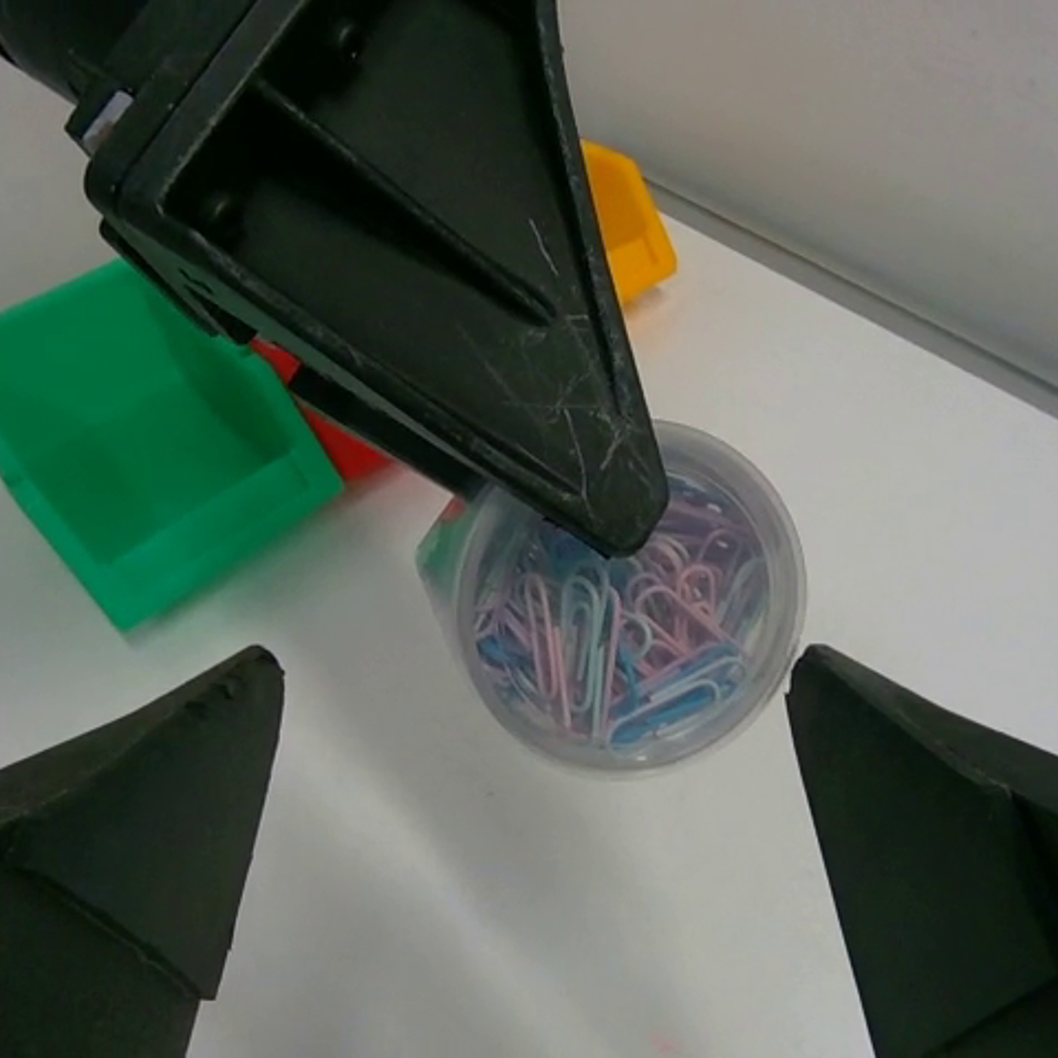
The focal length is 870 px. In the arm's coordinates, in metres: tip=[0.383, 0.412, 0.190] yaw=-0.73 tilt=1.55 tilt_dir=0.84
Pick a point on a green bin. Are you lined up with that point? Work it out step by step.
Green bin: at (146, 439)
Where the gripper would land if it went straight down: (534, 670)
Error right in the picture ≈ -0.230 m
Error up in the picture ≈ 0.278 m
Picture right, in the arm's axes = (cos(yaw), sin(yaw)) = (cos(-0.73), sin(-0.73)) = (0.745, -0.667)
Picture up, in the arm's axes = (-sin(yaw), cos(yaw)) = (0.667, 0.745)
Move = error right × picture right + error up × picture up = -0.230 × (0.745, -0.667) + 0.278 × (0.667, 0.745) = (0.014, 0.361) m
Goal = tip + move = (0.383, 0.412) + (0.014, 0.361) = (0.397, 0.773) m
Distance to move = √(0.014² + 0.361²) = 0.361 m
Lined up (within 0.02 m)? 0.361 ≥ 0.02, so no
